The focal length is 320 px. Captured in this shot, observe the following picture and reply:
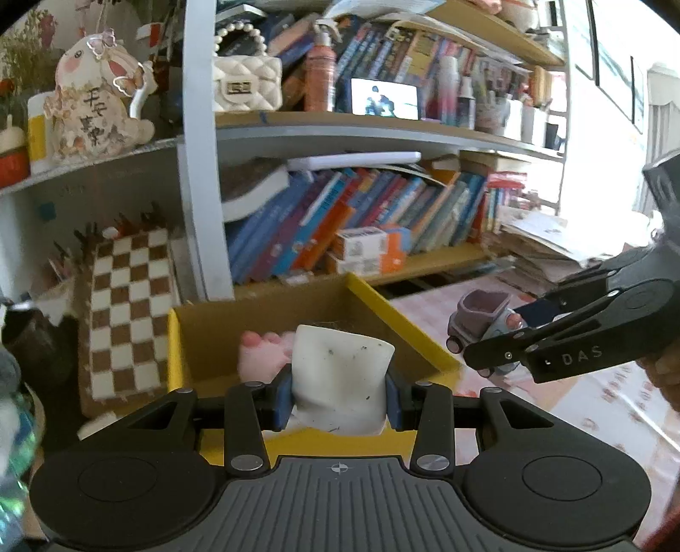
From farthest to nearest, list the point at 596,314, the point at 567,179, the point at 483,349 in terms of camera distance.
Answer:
the point at 567,179
the point at 483,349
the point at 596,314

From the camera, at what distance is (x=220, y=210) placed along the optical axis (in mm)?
391

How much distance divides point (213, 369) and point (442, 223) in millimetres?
573

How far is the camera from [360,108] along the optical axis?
477 mm

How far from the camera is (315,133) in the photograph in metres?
0.53

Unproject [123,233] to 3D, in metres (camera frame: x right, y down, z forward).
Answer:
(-0.348, -0.096, 0.412)

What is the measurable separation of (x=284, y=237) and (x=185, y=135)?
26.0 centimetres

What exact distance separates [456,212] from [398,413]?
706mm

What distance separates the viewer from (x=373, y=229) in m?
0.58

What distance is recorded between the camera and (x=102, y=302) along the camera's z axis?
1.128 feet

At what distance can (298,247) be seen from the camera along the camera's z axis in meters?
0.56

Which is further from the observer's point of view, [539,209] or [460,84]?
[539,209]

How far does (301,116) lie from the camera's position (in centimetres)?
39.9

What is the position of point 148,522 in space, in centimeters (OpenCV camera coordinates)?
(-3.4, 4.0, 3.7)

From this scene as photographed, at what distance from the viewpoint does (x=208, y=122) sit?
330 millimetres

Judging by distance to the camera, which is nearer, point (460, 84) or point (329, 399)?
point (329, 399)

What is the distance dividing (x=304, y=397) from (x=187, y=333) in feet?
0.92

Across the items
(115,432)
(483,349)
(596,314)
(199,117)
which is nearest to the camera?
(115,432)

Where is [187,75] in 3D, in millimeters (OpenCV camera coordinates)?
(-190, -268, 288)

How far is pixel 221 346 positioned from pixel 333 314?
156mm

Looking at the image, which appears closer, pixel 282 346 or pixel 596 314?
pixel 596 314

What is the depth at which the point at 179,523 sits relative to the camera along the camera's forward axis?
0.127 ft

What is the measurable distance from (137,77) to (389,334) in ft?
1.43
